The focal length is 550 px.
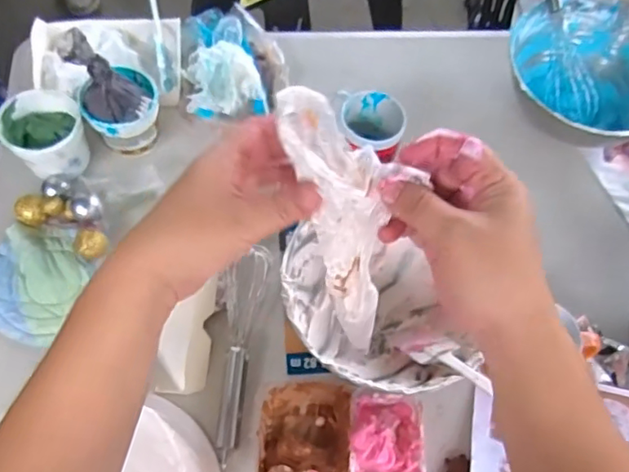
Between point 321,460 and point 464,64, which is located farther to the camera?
point 464,64

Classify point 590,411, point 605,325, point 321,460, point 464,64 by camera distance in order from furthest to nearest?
1. point 464,64
2. point 605,325
3. point 321,460
4. point 590,411

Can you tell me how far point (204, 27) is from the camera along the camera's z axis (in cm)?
84.1

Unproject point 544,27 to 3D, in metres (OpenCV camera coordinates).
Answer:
(0.324, -0.283, 0.817)

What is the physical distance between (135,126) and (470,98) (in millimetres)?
443

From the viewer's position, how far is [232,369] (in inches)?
23.36

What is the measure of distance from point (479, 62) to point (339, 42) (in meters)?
0.196

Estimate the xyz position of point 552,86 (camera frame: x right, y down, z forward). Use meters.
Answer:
(0.337, -0.202, 0.809)

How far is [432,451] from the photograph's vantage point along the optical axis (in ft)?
1.914

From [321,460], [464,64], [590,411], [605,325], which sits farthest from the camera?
[464,64]

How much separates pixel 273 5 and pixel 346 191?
77.0 centimetres

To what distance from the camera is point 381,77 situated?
2.700 feet

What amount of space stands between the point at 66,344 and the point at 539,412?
26.1 centimetres

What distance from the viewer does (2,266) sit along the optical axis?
668 millimetres

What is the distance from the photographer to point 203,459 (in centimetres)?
56.4

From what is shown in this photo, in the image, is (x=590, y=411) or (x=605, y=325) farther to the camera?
(x=605, y=325)

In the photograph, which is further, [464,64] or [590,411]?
[464,64]

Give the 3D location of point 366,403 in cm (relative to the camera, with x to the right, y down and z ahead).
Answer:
(5.9, 18.9, 59.1)

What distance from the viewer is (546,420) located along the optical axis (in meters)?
0.287

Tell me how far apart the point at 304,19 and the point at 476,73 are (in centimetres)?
37.8

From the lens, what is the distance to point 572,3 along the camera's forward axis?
0.835m

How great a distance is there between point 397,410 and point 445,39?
504 mm

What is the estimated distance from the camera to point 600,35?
0.835 metres
